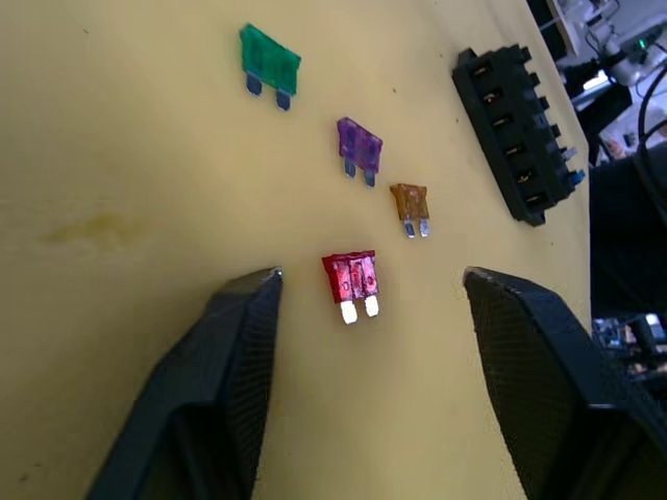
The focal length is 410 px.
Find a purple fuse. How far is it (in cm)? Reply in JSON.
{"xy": [360, 148], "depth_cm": 13.6}
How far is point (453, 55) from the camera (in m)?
0.251
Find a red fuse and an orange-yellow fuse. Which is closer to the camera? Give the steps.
Red fuse: at (350, 271), depth ~ 11.2 cm
Orange-yellow fuse: at (411, 197), depth ~ 15.0 cm
Depths: 11.2 < 15.0
Answer: red fuse
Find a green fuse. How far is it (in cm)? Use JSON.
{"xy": [272, 65], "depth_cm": 11.5}
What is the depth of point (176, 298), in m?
0.080
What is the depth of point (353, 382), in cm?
10.6
